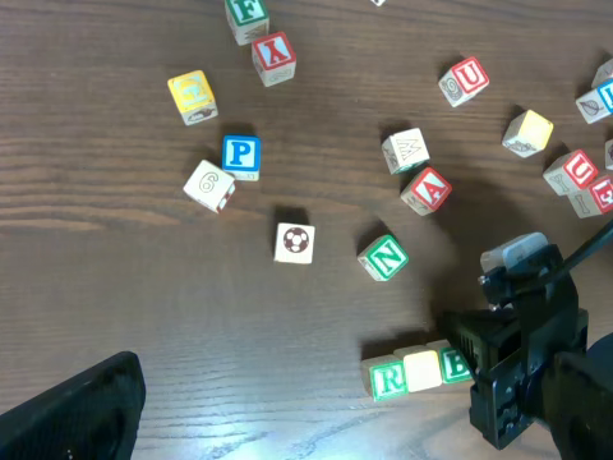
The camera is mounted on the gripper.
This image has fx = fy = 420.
If the items were listed from top to bottom as they appear in the image, would the red-lettered cube at (427, 192) come before the pale block at (420, 359)?
Options: yes | no
yes
If detections are sorted by top-left-origin y in ascending order, which comes first, the red-lettered cube at (427, 192) or the pale block at (420, 359)?
Options: the red-lettered cube | the pale block
the red-lettered cube
Swinging the camera left or right: which one points it more at the red-lettered cube at (427, 192)?
Options: right | left
right
